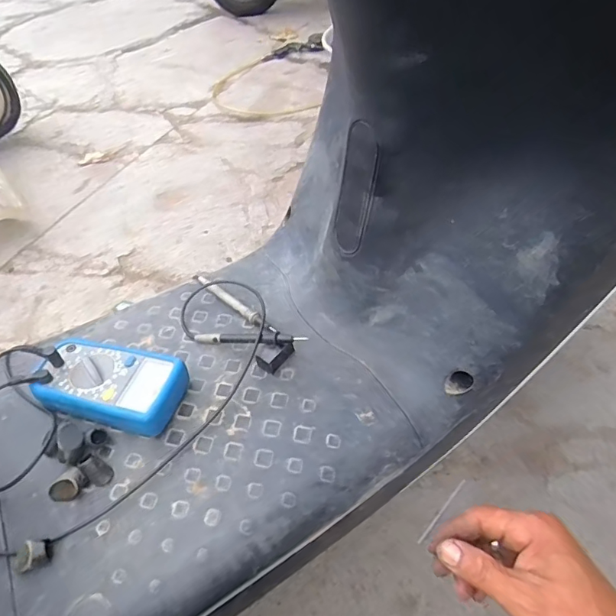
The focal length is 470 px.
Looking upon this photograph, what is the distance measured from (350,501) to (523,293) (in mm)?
222

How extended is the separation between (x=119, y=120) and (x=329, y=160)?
3.879ft

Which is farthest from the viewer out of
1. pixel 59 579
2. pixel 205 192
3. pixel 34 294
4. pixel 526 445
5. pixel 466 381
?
pixel 205 192

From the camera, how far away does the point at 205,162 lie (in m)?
1.282

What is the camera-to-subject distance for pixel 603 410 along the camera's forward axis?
0.757 metres

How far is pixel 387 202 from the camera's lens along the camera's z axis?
1.275 feet

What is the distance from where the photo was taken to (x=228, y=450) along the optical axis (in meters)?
0.410

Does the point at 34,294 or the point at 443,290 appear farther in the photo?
the point at 34,294

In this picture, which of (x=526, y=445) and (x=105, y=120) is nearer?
(x=526, y=445)

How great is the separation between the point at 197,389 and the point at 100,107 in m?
1.388

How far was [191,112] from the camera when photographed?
1432mm

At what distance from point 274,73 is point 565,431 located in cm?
138.6

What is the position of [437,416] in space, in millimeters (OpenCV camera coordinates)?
(117, 98, 424)

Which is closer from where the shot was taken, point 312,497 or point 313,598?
point 312,497

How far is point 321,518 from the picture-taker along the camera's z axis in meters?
0.388

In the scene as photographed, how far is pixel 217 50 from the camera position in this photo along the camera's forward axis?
1705mm

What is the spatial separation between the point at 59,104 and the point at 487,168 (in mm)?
1622

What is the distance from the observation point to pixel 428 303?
1.375 ft

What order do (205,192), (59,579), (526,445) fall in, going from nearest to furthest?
1. (59,579)
2. (526,445)
3. (205,192)

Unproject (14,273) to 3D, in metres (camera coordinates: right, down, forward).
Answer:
(-0.657, -0.076, 1.053)

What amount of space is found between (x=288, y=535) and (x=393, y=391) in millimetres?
153

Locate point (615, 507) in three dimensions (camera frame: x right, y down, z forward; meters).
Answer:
(0.438, 0.284, 0.670)

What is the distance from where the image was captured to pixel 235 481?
392mm
